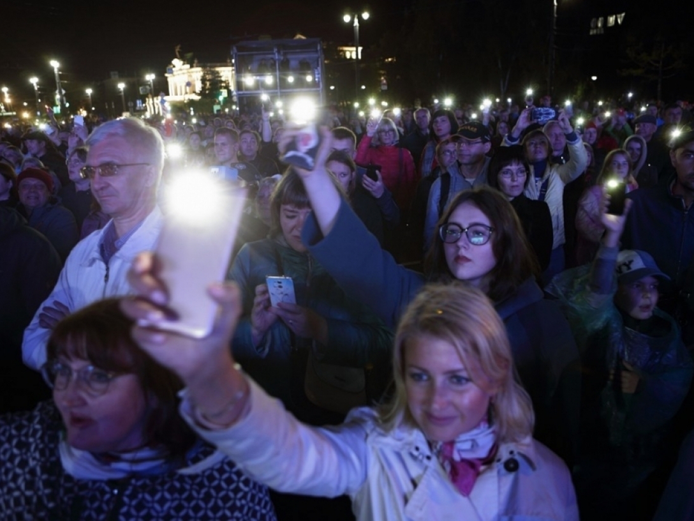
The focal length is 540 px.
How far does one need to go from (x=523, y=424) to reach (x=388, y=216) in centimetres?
406

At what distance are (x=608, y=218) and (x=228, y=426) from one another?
2.55 m

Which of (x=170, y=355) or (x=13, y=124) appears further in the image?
(x=13, y=124)

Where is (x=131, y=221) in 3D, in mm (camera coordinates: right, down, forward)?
(-1143, -204, 2827)

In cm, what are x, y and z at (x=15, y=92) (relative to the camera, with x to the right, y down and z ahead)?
(-4233, -2139, 6812)

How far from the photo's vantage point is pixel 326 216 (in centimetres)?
211

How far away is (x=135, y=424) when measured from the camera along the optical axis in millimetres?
1702

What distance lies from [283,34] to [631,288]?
2488 inches

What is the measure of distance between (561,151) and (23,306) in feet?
20.3

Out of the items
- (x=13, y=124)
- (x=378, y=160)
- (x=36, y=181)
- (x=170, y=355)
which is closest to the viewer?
(x=170, y=355)

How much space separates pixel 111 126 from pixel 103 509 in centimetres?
197

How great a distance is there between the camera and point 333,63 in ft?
211

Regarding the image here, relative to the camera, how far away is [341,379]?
3.18 m

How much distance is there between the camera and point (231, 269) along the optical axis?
331 cm

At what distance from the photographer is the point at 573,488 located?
6.13 feet

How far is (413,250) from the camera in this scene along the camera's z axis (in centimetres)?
815

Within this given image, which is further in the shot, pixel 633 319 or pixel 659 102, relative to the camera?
pixel 659 102

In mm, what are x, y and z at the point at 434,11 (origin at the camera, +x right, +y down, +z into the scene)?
(6539, -18573, 39945)

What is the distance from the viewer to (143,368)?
169 cm

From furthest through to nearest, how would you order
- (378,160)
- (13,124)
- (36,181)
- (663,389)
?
1. (13,124)
2. (378,160)
3. (36,181)
4. (663,389)

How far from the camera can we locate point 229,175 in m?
3.73

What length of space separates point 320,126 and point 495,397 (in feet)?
3.74

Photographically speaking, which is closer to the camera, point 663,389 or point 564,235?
point 663,389
